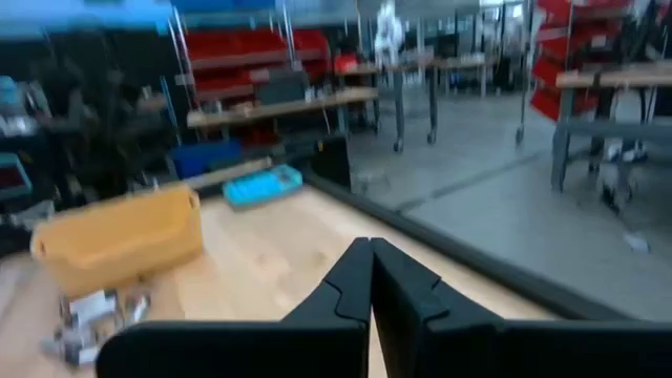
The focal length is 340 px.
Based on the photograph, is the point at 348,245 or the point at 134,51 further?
the point at 134,51

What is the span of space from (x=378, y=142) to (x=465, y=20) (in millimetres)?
2507

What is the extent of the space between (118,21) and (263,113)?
2.068 meters

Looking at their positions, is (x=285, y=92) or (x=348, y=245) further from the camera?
(x=285, y=92)

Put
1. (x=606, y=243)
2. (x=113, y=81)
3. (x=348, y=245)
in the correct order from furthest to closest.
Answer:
(x=606, y=243) → (x=113, y=81) → (x=348, y=245)

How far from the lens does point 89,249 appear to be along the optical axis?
0.518 metres

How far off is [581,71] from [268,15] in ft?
10.125

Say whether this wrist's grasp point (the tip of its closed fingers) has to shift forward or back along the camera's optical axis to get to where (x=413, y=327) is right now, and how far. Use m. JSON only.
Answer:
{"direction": "back", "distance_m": 0.048}

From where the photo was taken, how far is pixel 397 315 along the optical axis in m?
0.072

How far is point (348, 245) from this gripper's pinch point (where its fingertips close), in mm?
392

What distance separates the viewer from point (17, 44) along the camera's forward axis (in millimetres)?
3331

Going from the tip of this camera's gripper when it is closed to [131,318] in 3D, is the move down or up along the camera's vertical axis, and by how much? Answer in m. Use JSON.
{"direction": "down", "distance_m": 0.128}

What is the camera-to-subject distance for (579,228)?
2.104 m

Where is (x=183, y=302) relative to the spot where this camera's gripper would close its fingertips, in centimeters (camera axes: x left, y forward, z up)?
(19.6, 29.9, -11.5)

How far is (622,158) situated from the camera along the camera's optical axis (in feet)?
8.341

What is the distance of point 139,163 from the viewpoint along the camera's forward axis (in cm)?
62.1

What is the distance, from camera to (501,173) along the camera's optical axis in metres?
3.126

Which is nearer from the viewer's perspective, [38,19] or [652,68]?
[652,68]

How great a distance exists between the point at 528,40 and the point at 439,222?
4434 millimetres

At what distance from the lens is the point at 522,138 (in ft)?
13.522

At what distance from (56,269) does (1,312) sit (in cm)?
10.7

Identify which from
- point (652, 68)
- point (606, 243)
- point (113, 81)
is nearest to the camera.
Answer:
point (113, 81)

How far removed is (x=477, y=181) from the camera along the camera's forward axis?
302.5 cm

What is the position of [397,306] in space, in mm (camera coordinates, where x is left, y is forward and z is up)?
(-13, 72, -24)

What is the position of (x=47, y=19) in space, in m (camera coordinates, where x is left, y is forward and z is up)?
(3.002, 3.501, 1.792)

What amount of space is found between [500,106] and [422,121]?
1.422 m

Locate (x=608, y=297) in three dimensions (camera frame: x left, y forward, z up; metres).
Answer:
(-1.228, 1.524, -0.478)
